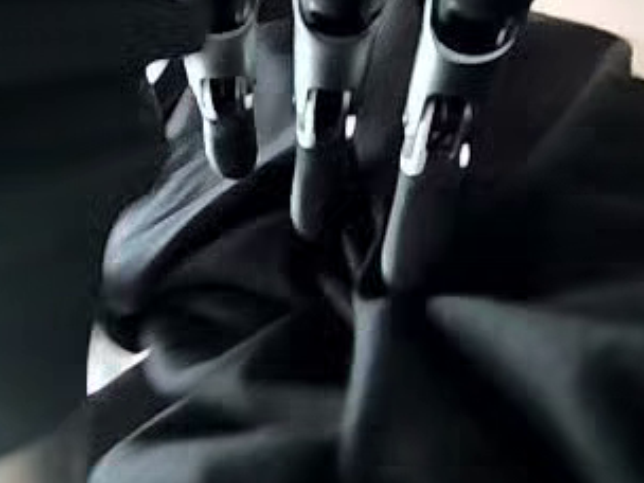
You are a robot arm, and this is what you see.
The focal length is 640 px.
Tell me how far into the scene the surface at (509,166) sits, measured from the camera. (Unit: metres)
0.159 metres
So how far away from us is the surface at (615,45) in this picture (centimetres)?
19.5 centimetres
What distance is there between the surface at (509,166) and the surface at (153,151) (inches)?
4.3 inches
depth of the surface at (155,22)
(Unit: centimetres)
6.3 centimetres
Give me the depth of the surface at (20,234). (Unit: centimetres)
6.0 centimetres
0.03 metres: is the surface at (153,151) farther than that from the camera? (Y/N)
Y
